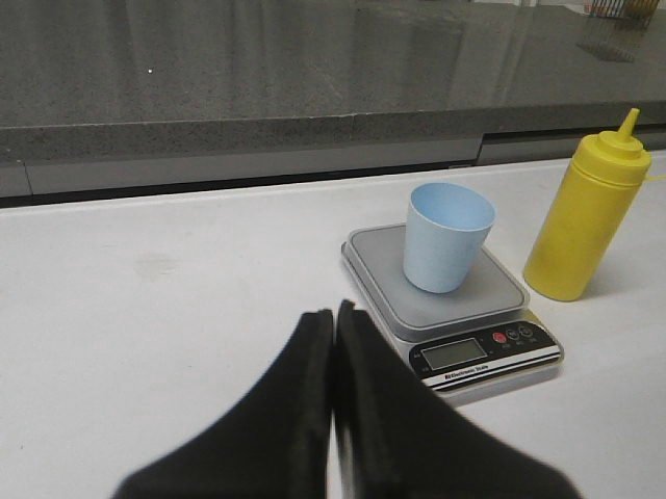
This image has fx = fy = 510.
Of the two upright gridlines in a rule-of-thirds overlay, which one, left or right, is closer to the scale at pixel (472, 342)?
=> Right.
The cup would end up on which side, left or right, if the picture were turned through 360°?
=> Right.
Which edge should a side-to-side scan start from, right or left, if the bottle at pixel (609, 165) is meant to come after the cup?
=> Left.
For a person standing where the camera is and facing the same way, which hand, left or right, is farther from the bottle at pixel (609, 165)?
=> Left.
